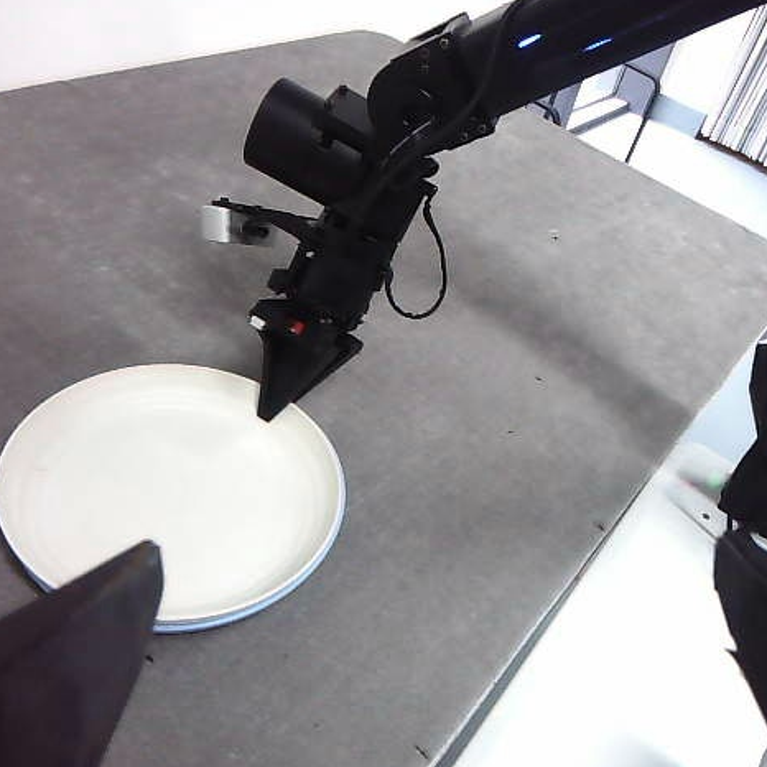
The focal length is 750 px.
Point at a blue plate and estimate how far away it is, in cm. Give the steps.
Position in the image: (241, 611)
Opposite edges: (11, 433), (328, 553)
Size in pixels = sqrt((328 - 11)^2 + (553 - 433)^2) = 339 px
True size: about 21.0 cm
Distance = focal length * true size / size in pixels = 750 * 21.0 / 339 = 46.5 cm
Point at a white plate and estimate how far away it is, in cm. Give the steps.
Position in the image: (150, 466)
Opposite edges: (11, 433), (329, 552)
Size in pixels = sqrt((329 - 11)^2 + (552 - 433)^2) = 340 px
True size: about 21.0 cm
Distance = focal length * true size / size in pixels = 750 * 21.0 / 340 = 46.3 cm
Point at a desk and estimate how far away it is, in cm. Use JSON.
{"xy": [563, 311], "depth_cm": 76.4}
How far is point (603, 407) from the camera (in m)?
0.67
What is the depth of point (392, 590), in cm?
48.2
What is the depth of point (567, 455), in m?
0.61
